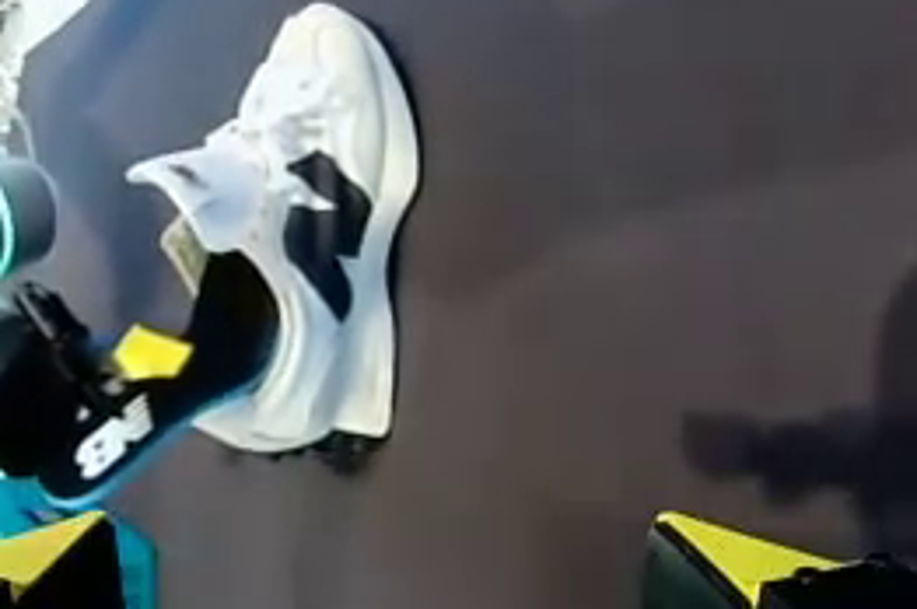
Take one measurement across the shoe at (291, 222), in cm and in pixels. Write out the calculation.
Physical size ≈ 22.1 cm
Endpoints: (251, 80), (350, 431)
Size in pixels = sqrt((350 - 251)^2 + (431 - 80)^2) = 365 px
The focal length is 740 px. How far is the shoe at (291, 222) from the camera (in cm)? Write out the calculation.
Depth = focal length * physical size / size in pixels = 740 * 22.1 / 365 = 44.8 cm
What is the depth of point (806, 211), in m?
0.29
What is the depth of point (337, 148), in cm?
43.4
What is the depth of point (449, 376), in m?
0.42
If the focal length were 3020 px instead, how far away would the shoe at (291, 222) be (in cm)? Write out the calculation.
Depth = focal length * physical size / size in pixels = 3020 * 22.1 / 365 = 182.9 cm
